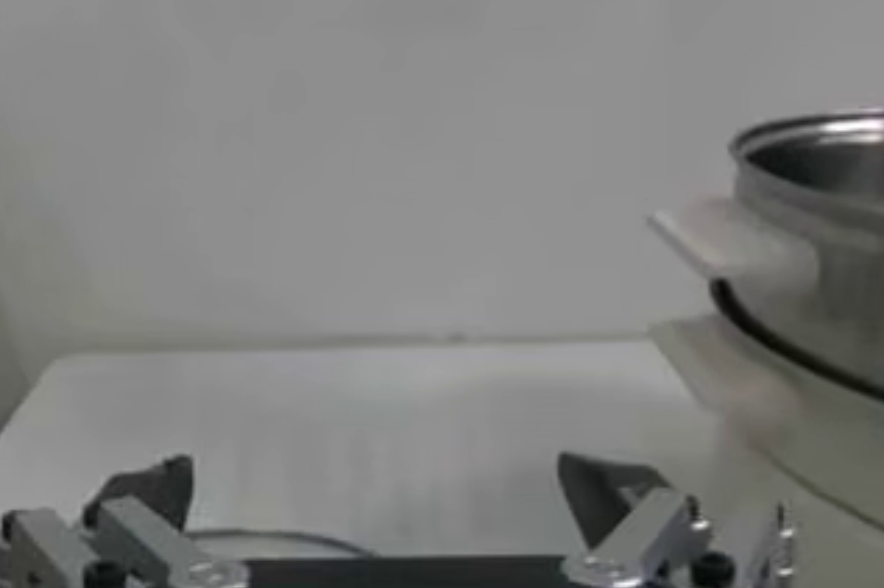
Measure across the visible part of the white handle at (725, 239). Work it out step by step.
Actual size: about 6.2 cm
Edges: (661, 235), (811, 246)
Apparent size = sqrt((811 - 661)^2 + (246 - 235)^2) = 150 px
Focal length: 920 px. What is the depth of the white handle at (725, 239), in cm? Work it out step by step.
Distance from the camera = focal length * actual size / apparent size = 920 * 6.2 / 150 = 38.0 cm
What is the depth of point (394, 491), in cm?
56.6
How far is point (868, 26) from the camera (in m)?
0.690
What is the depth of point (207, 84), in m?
0.715
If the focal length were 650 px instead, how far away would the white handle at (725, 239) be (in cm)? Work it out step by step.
Distance from the camera = focal length * actual size / apparent size = 650 * 6.2 / 150 = 26.9 cm
